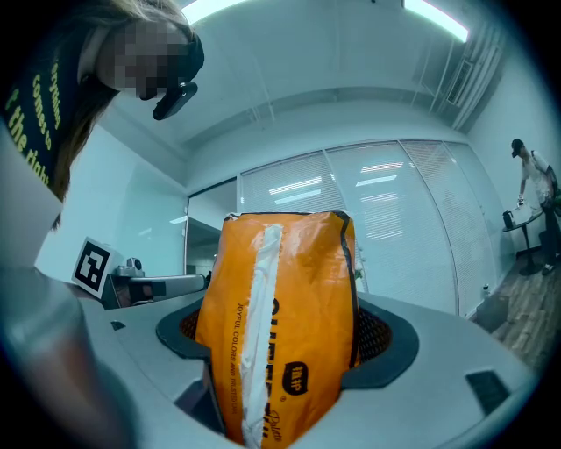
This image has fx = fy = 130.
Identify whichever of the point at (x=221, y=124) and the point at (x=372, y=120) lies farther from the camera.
the point at (x=221, y=124)
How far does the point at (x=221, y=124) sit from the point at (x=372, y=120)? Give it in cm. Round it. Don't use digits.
two hundred thirty-two centimetres
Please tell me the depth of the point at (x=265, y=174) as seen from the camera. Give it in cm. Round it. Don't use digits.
one hundred forty-nine centimetres
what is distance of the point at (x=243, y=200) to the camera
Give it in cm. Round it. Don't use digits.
one hundred forty-four centimetres
